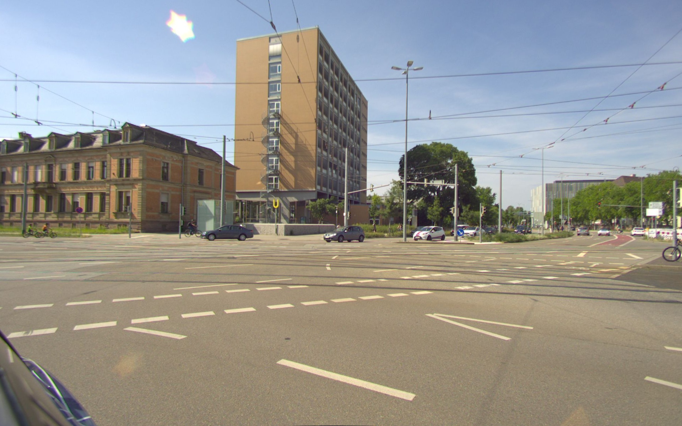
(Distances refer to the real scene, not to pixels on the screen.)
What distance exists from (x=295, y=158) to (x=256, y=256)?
175ft

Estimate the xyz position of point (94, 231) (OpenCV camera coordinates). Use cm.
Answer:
(-2766, 222, 4069)

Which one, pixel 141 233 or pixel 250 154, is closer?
pixel 141 233

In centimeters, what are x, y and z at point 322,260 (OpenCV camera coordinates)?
(-56, 198, 1494)

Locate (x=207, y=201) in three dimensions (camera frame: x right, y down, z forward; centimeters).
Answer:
(-1970, -158, 5463)

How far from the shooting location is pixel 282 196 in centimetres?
6925

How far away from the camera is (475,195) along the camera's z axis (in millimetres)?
75048

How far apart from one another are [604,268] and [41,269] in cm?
1905

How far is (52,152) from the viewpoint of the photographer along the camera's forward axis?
49825 mm

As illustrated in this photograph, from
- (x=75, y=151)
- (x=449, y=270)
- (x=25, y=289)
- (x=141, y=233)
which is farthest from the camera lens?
(x=75, y=151)

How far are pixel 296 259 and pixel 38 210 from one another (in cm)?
5570

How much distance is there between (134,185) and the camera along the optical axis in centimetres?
4443

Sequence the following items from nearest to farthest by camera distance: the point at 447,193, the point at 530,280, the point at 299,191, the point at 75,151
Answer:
the point at 530,280 < the point at 75,151 < the point at 299,191 < the point at 447,193

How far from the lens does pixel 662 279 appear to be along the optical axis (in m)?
10.6

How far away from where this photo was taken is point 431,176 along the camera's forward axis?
248ft

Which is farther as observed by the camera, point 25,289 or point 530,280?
point 530,280

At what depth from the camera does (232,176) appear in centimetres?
6204

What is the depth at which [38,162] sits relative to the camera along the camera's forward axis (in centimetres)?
5140

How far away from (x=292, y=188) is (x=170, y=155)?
2463 centimetres

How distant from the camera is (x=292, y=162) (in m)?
68.4

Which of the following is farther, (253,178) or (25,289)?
(253,178)

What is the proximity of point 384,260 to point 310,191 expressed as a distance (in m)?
53.2

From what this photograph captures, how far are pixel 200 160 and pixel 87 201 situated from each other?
1564 cm
